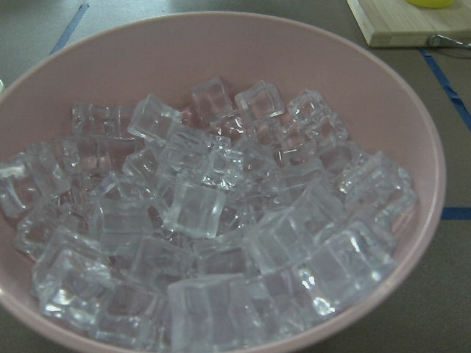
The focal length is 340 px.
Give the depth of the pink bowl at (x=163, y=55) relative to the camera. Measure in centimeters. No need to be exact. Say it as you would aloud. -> twenty-two centimetres
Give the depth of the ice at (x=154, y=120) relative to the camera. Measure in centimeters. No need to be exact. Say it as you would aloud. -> twenty-one centimetres
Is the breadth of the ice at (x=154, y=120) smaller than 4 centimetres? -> yes
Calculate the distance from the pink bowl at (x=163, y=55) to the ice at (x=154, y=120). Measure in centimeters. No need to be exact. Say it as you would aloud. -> five centimetres
